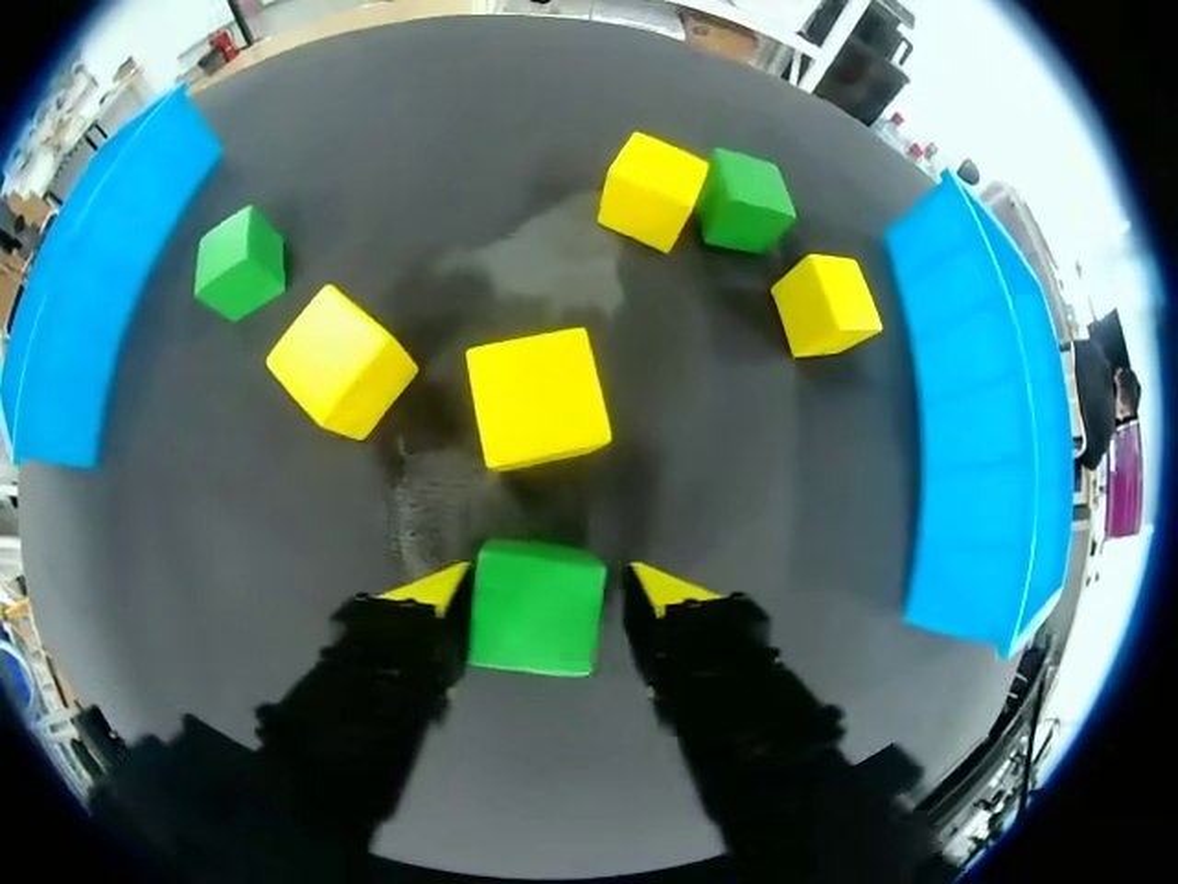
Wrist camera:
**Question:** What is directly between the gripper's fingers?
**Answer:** It is a green cube.

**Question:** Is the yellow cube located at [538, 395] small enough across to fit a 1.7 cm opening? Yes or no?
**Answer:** no

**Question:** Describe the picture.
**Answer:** A fisheye view shows a gripper with yellow-tipped fingers around a green cube on a grey table, with other yellow and green cubes nearby and a blue container on each side.

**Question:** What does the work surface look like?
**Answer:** It is a smooth, dark grey tabletop.

